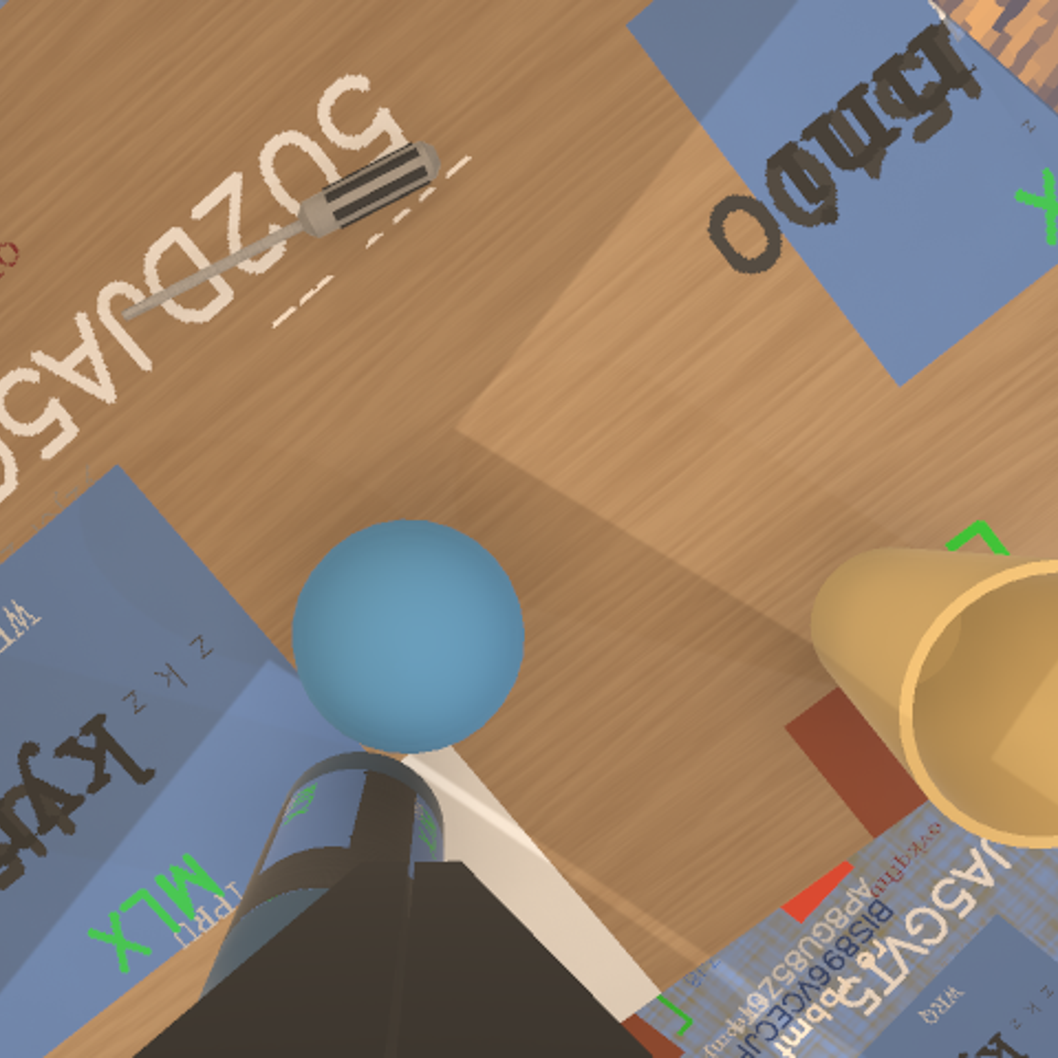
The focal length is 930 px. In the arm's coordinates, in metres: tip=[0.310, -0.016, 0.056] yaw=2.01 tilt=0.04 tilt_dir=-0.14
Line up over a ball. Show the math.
Ball: at (408, 635)
Spot straight below the gripper: (430, 696)
Error right in the image ≈ -0.005 m
Error up in the image ≈ 0.017 m
Image right, in the arm's axes = (cos(yaw), sin(yaw)) = (cos(2.01), sin(2.01)) = (-0.425, 0.905)
Image up, in the arm's axes = (-sin(yaw), cos(yaw)) = (-0.905, -0.425)
Move = error right · image right + error up · image up = -0.005 · (-0.425, 0.905) + 0.017 · (-0.905, -0.425) = (-0.013, -0.012) m
New position = tip + move = (0.310, -0.016) + (-0.013, -0.012) = (0.297, -0.028) m
Length of the move = √((-0.013)² + (-0.012)²) = 0.018 m
Lined up before moving (within 0.02 m)? 0.018 < 0.02, so yes
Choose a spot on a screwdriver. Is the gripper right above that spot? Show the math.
Screwdriver: at (327, 210)
Spot straight below the gripper: (430, 696)
Error right in the image ≈ -0.031 m
Error up in the image ≈ 0.132 m
Image right, in the arm's axes = (cos(yaw), sin(yaw)) = (cos(2.01), sin(2.01)) = (-0.425, 0.905)
Image up, in the arm's axes = (-sin(yaw), cos(yaw)) = (-0.905, -0.425)
Move = error right · image right + error up · image up = -0.031 · (-0.425, 0.905) + 0.132 · (-0.905, -0.425) = (-0.106, -0.084) m
New position = tip + move = (0.310, -0.016) + (-0.106, -0.084) = (0.204, -0.100) m
Length of the move = √((-0.106)² + (-0.084)²) = 0.135 m
Lined up (within 0.02 m)? 0.135 ≥ 0.02, so no
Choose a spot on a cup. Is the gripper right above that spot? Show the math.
Cup: at (1015, 686)
Spot straight below the gripper: (430, 696)
Error right in the image ≈ 0.168 m
Error up in the image ≈ -0.007 m
Image right, in the arm's axes = (cos(yaw), sin(yaw)) = (cos(2.01), sin(2.01)) = (-0.425, 0.905)
Image up, in the arm's axes = (-sin(yaw), cos(yaw)) = (-0.905, -0.425)
Move = error right · image right + error up · image up = 0.168 · (-0.425, 0.905) + (-0.007) · (-0.905, -0.425) = (-0.065, 0.155) m
New position = tip + move = (0.310, -0.016) + (-0.065, 0.155) = (0.245, 0.139) m
Length of the move = √((-0.065)² + 0.155²) = 0.168 m
Lined up (within 0.02 m)? 0.168 ≥ 0.02, so no
